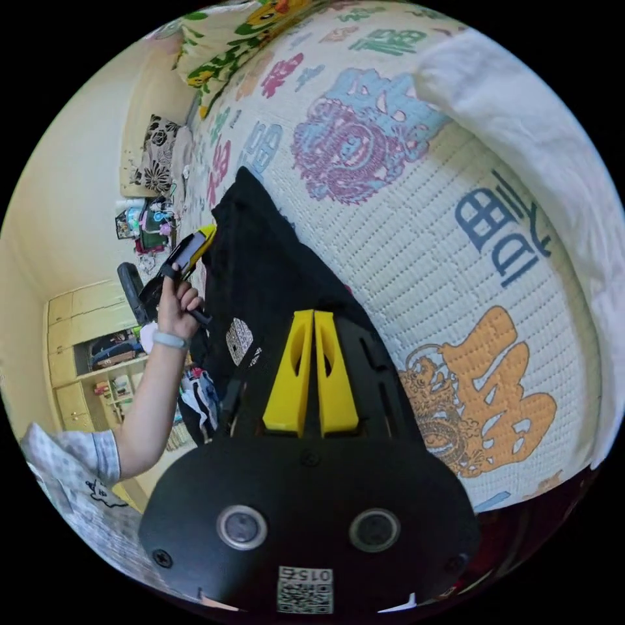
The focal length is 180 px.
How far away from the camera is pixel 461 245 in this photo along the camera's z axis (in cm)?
9.7

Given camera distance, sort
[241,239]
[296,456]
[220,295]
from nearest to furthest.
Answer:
1. [296,456]
2. [241,239]
3. [220,295]

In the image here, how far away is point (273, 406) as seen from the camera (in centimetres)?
6.4

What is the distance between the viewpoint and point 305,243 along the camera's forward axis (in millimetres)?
200

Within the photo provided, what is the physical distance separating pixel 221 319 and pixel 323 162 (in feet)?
1.54

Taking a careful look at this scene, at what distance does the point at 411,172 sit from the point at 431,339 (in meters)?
0.13

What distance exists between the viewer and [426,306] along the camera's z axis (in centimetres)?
12.6

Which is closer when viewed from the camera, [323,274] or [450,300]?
[450,300]

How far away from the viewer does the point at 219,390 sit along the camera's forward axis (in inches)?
26.31

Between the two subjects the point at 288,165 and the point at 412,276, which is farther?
the point at 288,165

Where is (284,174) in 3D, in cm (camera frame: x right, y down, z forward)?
(-3.8, -18.6, 19.5)

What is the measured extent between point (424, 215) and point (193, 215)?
922mm

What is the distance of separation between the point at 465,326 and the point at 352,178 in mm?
157

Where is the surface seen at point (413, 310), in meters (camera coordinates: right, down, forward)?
(0.080, -0.006, 0.134)

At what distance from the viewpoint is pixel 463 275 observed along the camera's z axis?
3.97 inches

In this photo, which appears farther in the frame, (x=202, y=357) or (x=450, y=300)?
(x=202, y=357)

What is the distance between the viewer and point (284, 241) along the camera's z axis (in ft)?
0.68

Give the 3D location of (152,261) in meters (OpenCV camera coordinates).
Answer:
(-1.759, -0.611, 1.480)

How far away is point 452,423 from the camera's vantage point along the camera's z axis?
0.398 ft

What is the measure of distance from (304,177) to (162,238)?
2064 mm

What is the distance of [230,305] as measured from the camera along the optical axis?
396 mm

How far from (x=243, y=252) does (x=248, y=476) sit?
1.013ft

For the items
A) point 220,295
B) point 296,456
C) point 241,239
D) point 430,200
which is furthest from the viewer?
point 220,295
